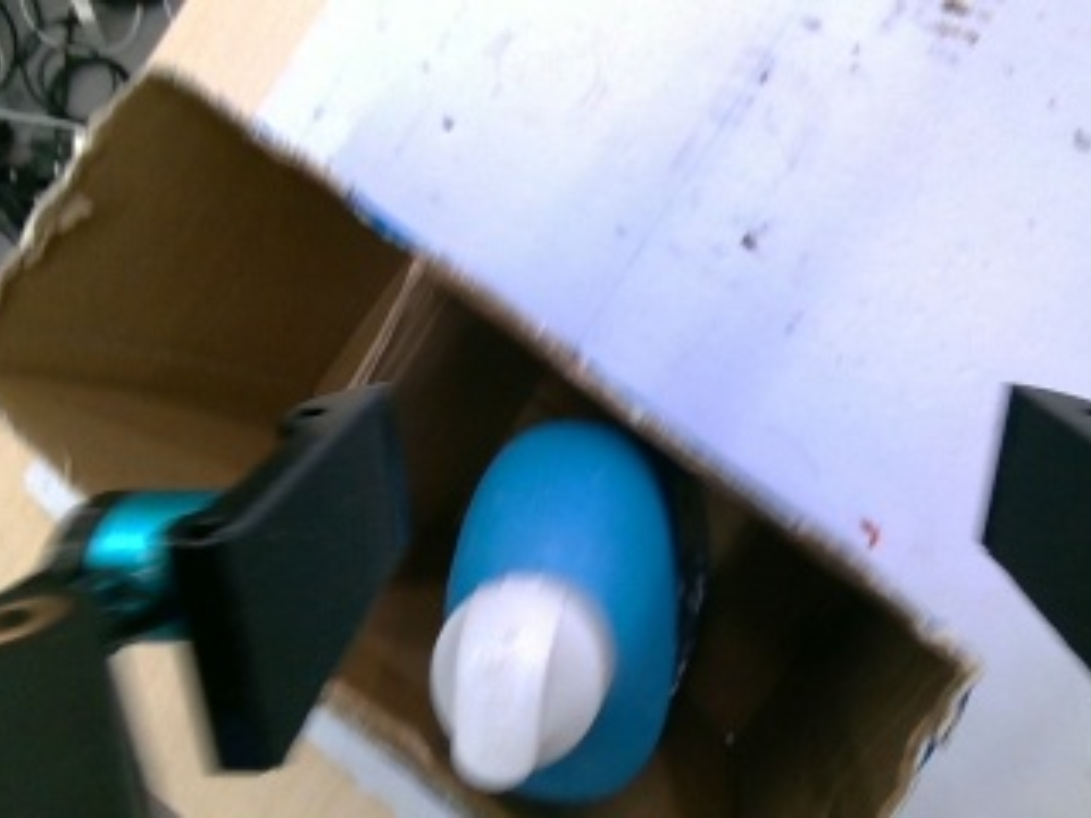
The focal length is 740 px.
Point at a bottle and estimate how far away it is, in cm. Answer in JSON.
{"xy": [554, 656], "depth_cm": 12.9}
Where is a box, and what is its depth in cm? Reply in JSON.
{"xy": [202, 298], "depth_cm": 25.2}
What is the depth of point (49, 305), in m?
0.203
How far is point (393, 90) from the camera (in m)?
0.358
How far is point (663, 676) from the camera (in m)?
0.162
